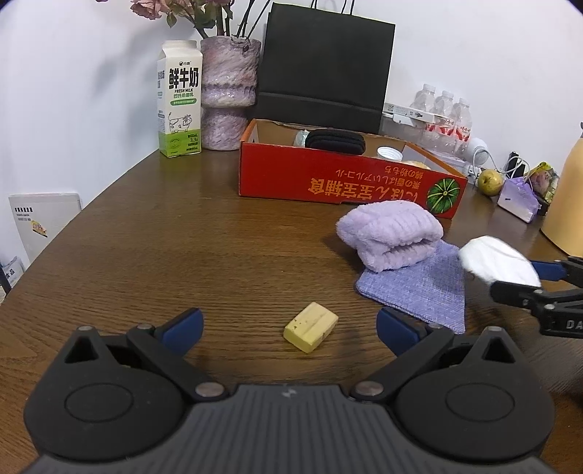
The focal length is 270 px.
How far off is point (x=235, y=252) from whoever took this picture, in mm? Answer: 240
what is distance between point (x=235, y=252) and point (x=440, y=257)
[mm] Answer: 208
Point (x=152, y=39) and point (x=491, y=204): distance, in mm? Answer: 889
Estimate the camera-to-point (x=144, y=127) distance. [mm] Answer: 577
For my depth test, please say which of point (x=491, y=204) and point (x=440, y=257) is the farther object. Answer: point (x=491, y=204)
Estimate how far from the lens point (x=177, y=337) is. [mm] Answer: 108
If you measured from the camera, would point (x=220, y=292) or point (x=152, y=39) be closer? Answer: point (x=220, y=292)
